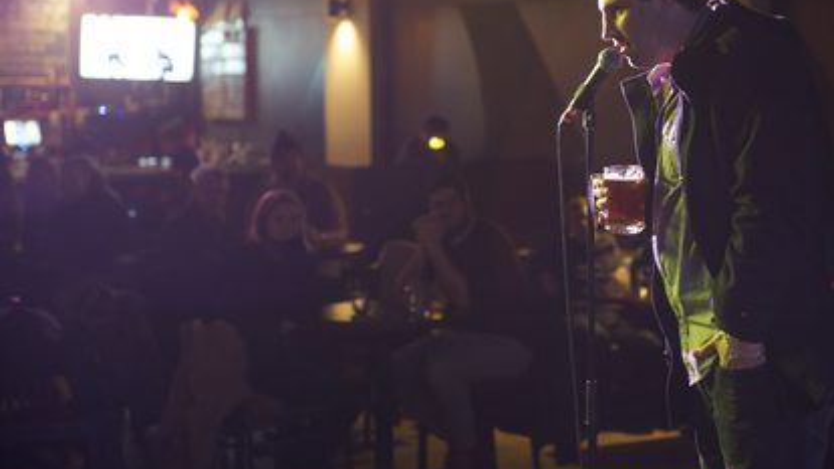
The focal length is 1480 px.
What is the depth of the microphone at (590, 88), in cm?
294.3
